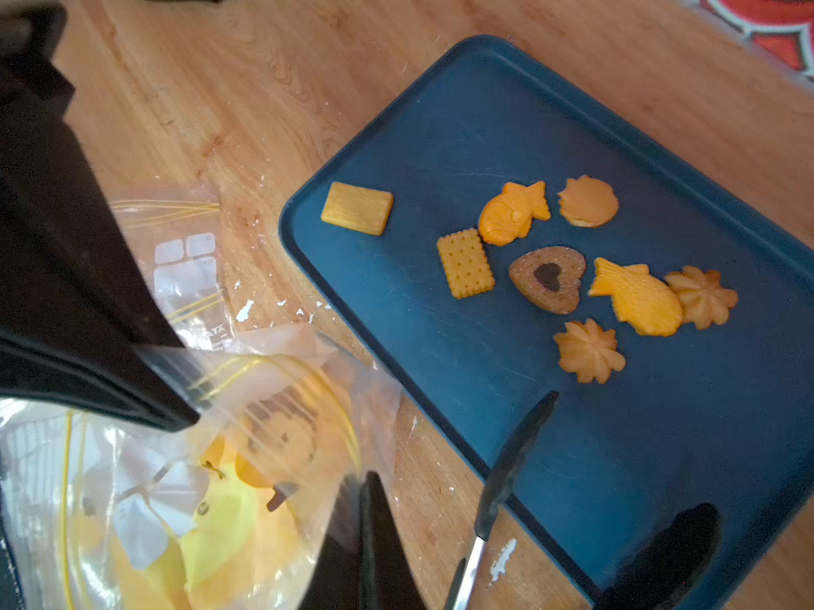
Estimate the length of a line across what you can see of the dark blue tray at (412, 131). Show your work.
Physical size ~ 27.7 cm
Edge pixels: (454, 449), (730, 193)
Apparent size = sqrt((730 - 454)**2 + (449 - 193)**2) = 376 px
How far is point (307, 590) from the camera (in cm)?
6.0
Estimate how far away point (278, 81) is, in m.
0.352
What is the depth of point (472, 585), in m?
0.216
